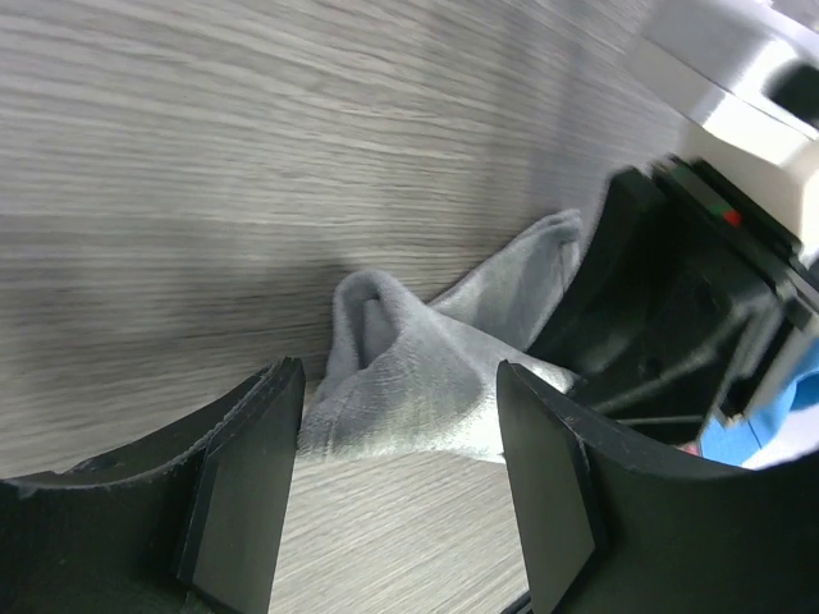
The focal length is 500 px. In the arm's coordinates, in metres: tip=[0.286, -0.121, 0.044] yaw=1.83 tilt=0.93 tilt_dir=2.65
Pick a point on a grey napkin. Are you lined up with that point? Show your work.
Grey napkin: pixel (407, 386)
Where the gripper would land if lowered straight down: (369, 358)
Error right in the image ≈ 0.006 m
Error up in the image ≈ -0.008 m
Image right, in the arm's axes = (cos(yaw), sin(yaw)) = (cos(1.83), sin(1.83)) = (-0.256, 0.967)
Image up, in the arm's axes = (-sin(yaw), cos(yaw)) = (-0.967, -0.256)
Move = error right · image right + error up · image up = 0.006 · (-0.256, 0.967) + (-0.008) · (-0.967, -0.256) = (0.006, 0.008) m
Target = tip + move = (0.286, -0.121) + (0.006, 0.008) = (0.292, -0.113) m
Distance to move = √(0.006² + 0.008²) = 0.010 m
Lined up (within 0.02 m)? 0.010 < 0.02, so yes
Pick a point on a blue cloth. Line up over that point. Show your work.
Blue cloth: pixel (726, 444)
Where the gripper would land if lowered straight down: (369, 358)
Error right in the image ≈ 0.339 m
Error up in the image ≈ -0.150 m
Image right, in the arm's axes = (cos(yaw), sin(yaw)) = (cos(1.83), sin(1.83)) = (-0.256, 0.967)
Image up, in the arm's axes = (-sin(yaw), cos(yaw)) = (-0.967, -0.256)
Move = error right · image right + error up · image up = 0.339 · (-0.256, 0.967) + (-0.150) · (-0.967, -0.256) = (0.058, 0.366) m
Target = tip + move = (0.286, -0.121) + (0.058, 0.366) = (0.344, 0.245) m
Distance to move = √(0.058² + 0.366²) = 0.371 m
Already lined up (within 0.02 m)? 0.371 ≥ 0.02, so no
